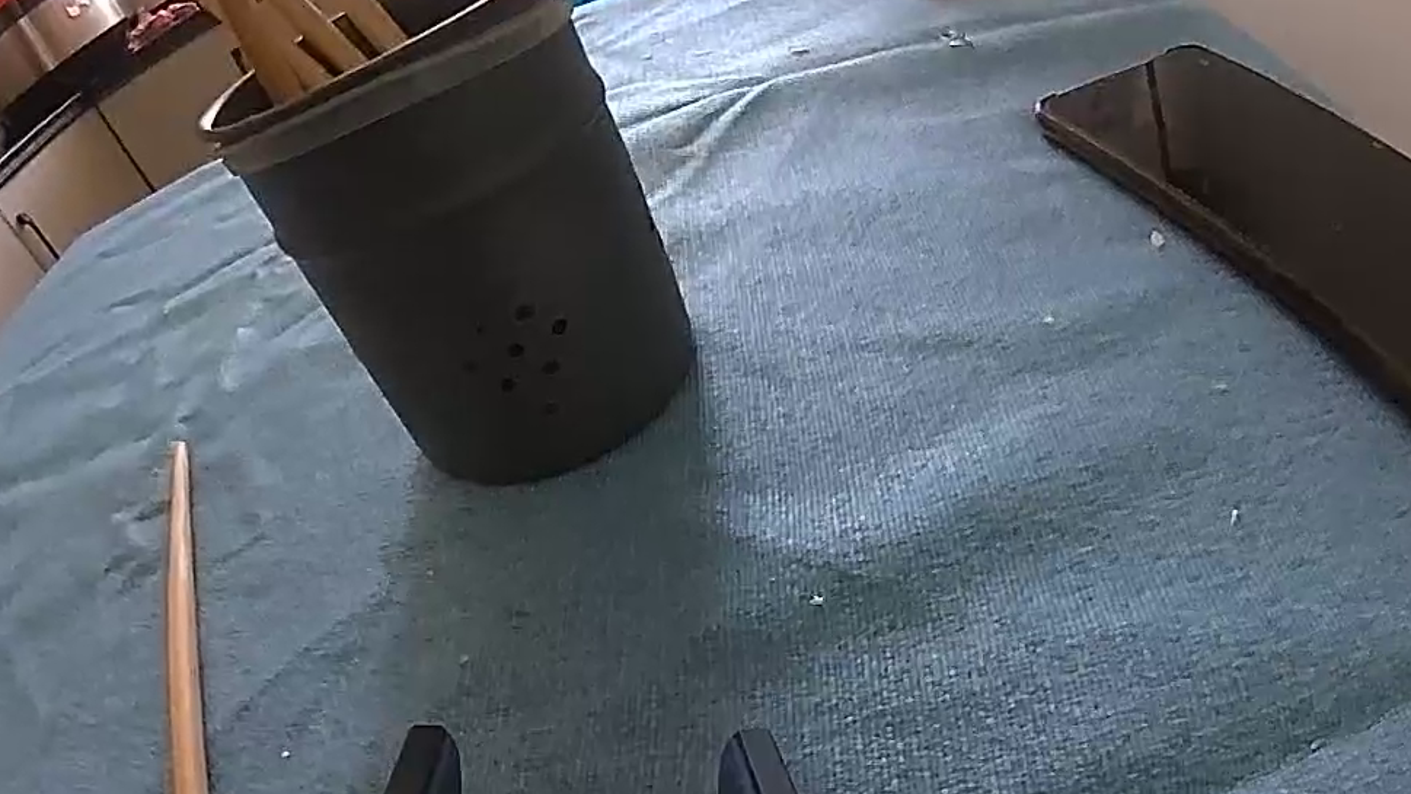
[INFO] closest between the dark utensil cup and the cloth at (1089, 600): The cloth.
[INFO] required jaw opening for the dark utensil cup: 6.9 cm.
